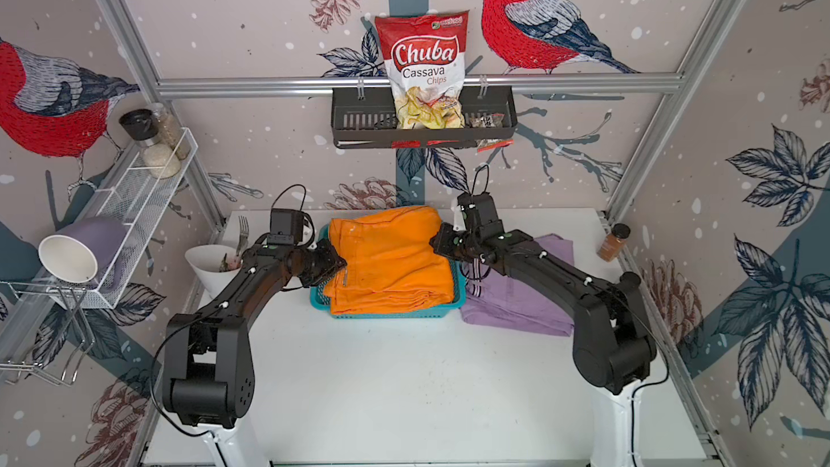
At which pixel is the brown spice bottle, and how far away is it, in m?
(609, 250), 1.093 m
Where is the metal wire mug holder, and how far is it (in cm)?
(24, 328), 59.2 cm
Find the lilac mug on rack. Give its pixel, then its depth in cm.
(82, 251), 61.7 cm
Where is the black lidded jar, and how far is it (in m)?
(141, 124), 0.794 m
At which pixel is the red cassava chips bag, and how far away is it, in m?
(423, 53), 0.815 m
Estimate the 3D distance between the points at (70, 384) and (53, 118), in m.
0.45
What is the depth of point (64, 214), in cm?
73.2
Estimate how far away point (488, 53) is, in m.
0.93
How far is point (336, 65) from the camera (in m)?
0.95
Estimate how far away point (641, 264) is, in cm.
115.5
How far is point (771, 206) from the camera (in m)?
0.75
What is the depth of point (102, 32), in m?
0.81
